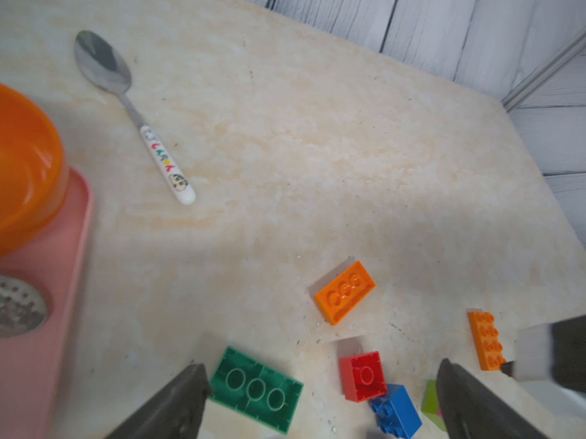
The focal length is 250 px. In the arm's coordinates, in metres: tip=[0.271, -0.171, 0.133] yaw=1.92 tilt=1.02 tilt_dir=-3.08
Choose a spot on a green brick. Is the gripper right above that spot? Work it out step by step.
Green brick: at (267, 403)
Spot straight below the gripper: (255, 372)
Offset right in the image ~ 0.011 m
Offset up in the image ~ -0.019 m
Image right, in the arm's axes = (cos(yaw), sin(yaw)) = (cos(1.92), sin(1.92)) = (-0.342, 0.940)
Image up, in the arm's axes = (-sin(yaw), cos(yaw)) = (-0.940, -0.342)
Move = offset right * image right + offset up * image up = 0.011 * (-0.342, 0.940) + (-0.019) * (-0.940, -0.342) = (0.014, 0.017) m
Target = tip + move = (0.271, -0.171) + (0.014, 0.017) = (0.285, -0.154) m
Length of the move = sqrt(0.014**2 + 0.017**2) = 0.022 m
Lined up (within 0.02 m)? 0.022 >= 0.02, so no
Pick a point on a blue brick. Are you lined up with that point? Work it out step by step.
Blue brick: at (397, 413)
Spot straight below the gripper: (255, 372)
Offset right in the image ~ 0.113 m
Offset up in the image ~ -0.027 m
Image right, in the arm's axes = (cos(yaw), sin(yaw)) = (cos(1.92), sin(1.92)) = (-0.342, 0.940)
Image up, in the arm's axes = (-sin(yaw), cos(yaw)) = (-0.940, -0.342)
Move = offset right * image right + offset up * image up = 0.113 * (-0.342, 0.940) + (-0.027) * (-0.940, -0.342) = (-0.013, 0.115) m
Target = tip + move = (0.271, -0.171) + (-0.013, 0.115) = (0.258, -0.056) m
Length of the move = sqrt((-0.013)**2 + 0.115**2) = 0.116 m
Lined up (within 0.02 m)? 0.116 >= 0.02, so no
